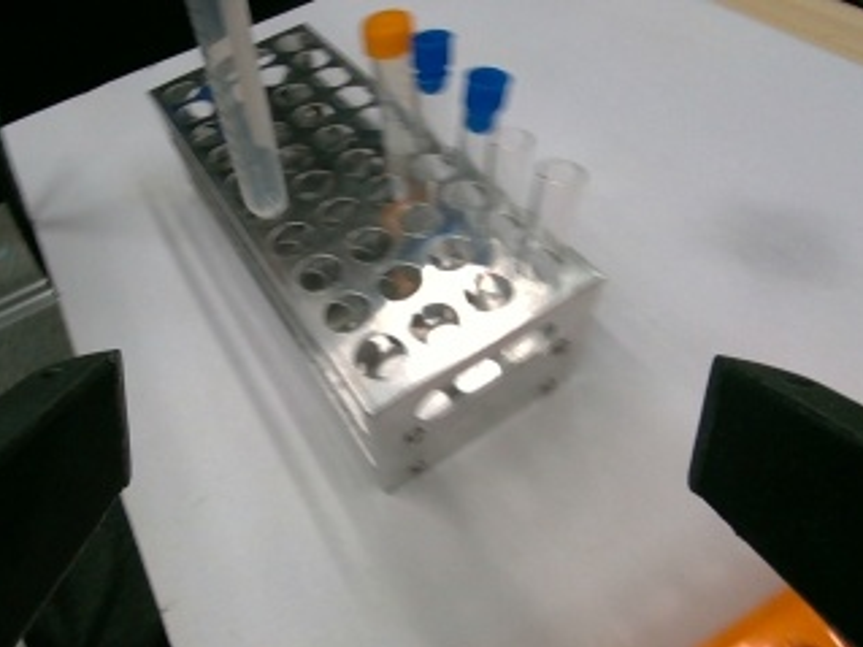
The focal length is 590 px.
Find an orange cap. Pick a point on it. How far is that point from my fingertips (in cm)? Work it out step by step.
Where the fingertips would meet: at (395, 359), depth ≈ 11.2 cm
Orange cap: at (385, 28), depth ≈ 23.0 cm
Ahead = object depth - fingertip depth = 23.0 - 11.2 = 11.8 cm
Right of the fingertips ≈ 0.6 cm
Down from the fingertips ≈ -12.3 cm
Total distance = sqrt(ahead^2 + right^2 + down^2) = sqrt(11.8^2 + 0.6^2 + (-12.3)^2) = 17.1 cm
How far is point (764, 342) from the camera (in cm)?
26.8
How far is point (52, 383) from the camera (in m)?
0.077
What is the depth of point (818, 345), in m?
0.263
